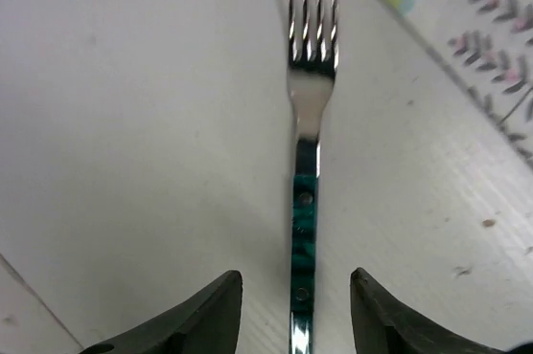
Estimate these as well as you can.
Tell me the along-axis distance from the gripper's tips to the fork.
The fork is 10.6 centimetres ahead.
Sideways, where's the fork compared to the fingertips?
0.7 centimetres right.
